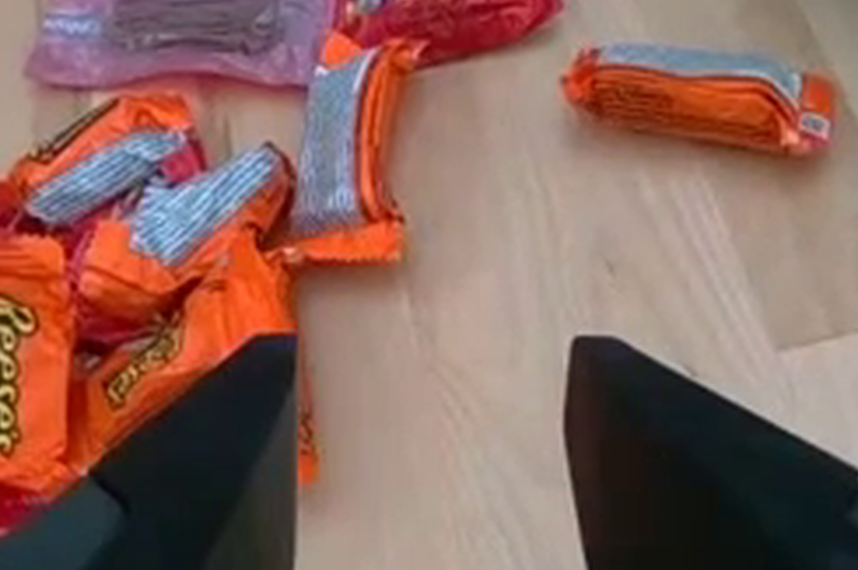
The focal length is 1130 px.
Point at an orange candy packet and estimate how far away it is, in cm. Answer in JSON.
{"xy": [702, 96], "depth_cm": 32.4}
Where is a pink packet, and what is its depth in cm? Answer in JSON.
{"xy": [204, 8], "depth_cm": 39.9}
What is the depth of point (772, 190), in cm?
32.6
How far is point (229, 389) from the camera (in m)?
0.089
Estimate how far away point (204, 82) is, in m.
0.388
